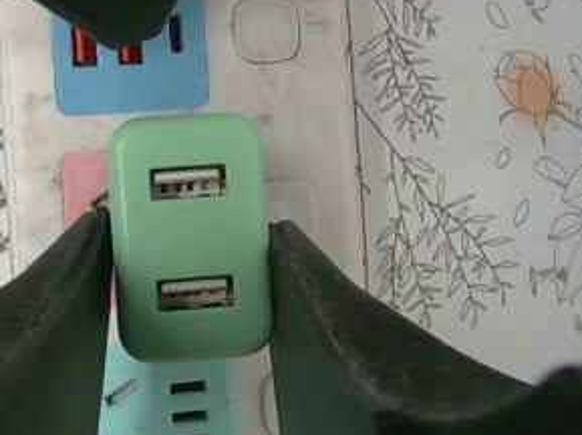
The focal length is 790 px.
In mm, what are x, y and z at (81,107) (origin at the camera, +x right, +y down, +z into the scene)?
(-45, -24, 167)

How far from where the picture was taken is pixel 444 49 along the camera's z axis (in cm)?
22.0

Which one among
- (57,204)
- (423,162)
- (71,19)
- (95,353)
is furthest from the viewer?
(423,162)

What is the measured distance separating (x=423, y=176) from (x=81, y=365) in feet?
0.44

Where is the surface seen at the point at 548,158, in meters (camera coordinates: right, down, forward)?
(0.071, -0.017, 0.229)

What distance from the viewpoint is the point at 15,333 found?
87 mm

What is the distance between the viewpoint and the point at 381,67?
216 millimetres

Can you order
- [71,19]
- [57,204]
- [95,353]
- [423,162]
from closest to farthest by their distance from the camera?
[95,353] → [71,19] → [57,204] → [423,162]

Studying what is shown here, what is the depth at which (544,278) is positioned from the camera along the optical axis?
22.9 centimetres

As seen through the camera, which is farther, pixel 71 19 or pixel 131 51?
pixel 131 51

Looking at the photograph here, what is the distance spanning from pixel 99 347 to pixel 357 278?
0.08 m

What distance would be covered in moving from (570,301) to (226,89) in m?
0.12

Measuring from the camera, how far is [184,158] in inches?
5.02

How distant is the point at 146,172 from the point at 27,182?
51mm

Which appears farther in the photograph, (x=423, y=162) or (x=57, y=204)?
(x=423, y=162)

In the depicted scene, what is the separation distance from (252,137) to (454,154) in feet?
0.34

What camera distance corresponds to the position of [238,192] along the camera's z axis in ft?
0.42

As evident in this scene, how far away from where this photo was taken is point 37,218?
0.17 meters

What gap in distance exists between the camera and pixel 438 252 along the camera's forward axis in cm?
22.1

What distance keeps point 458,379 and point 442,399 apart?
0.04 metres

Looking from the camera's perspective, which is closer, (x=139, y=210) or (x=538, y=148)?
(x=139, y=210)

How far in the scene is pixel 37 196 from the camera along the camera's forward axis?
0.543 ft

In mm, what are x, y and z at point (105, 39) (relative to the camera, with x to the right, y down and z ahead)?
(-35, -34, 147)
